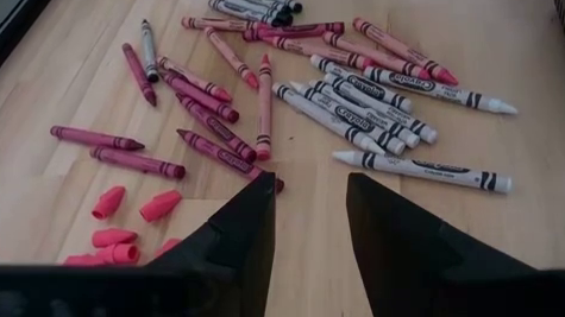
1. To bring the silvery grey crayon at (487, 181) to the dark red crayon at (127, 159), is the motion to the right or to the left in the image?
Left
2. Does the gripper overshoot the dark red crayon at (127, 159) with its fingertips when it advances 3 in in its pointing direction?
No
